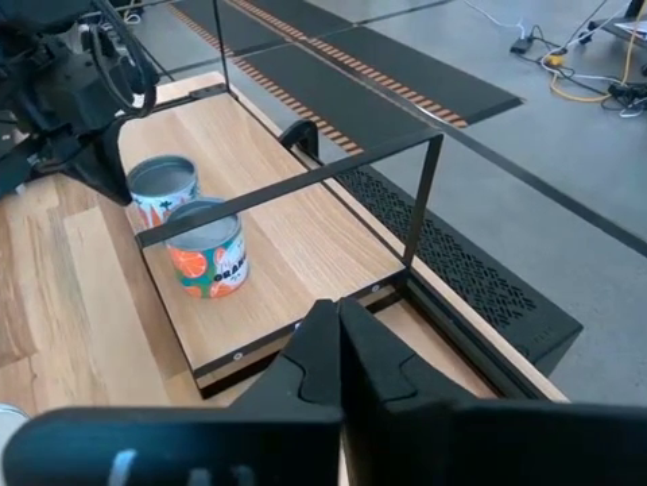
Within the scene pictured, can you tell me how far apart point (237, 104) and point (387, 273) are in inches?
14.17

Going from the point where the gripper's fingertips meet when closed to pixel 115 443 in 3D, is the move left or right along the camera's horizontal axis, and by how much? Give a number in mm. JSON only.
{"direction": "left", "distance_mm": 18}

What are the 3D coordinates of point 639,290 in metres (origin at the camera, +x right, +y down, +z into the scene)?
(1.049, 0.160, 1.540)

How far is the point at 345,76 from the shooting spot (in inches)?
110.83

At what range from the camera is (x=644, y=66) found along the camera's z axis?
9.257 ft

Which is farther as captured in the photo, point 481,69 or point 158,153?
point 481,69

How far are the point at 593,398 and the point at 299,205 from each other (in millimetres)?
1190

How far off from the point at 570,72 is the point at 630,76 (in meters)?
0.318

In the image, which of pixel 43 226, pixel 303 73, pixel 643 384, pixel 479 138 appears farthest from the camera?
pixel 303 73

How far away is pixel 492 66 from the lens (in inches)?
115.89

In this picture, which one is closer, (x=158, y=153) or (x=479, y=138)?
(x=158, y=153)

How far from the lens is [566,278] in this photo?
5.151ft

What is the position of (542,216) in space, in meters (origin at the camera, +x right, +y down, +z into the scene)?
(0.870, -0.105, 1.824)

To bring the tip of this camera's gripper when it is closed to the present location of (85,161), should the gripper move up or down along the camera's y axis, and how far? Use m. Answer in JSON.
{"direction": "up", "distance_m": 0.088}

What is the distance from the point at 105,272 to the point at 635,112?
111.13 inches

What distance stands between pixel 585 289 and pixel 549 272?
121 mm

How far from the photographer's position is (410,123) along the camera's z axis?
2349 mm

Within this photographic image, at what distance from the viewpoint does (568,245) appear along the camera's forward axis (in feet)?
5.567

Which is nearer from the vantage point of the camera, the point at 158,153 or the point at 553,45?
the point at 158,153

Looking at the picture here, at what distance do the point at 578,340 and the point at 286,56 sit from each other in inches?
101.39

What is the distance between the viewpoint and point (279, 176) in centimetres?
48.6

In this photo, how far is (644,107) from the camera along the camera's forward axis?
2.476 m

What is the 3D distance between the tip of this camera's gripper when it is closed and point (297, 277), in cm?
27.3

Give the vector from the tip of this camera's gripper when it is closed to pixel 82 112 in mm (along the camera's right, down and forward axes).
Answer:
(-180, -116, 200)

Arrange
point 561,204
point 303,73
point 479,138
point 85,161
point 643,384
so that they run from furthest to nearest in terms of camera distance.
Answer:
point 303,73
point 479,138
point 561,204
point 643,384
point 85,161

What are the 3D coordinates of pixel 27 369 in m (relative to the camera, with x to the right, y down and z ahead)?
(-0.259, 0.110, 0.359)

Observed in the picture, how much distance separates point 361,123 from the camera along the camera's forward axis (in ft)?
7.702
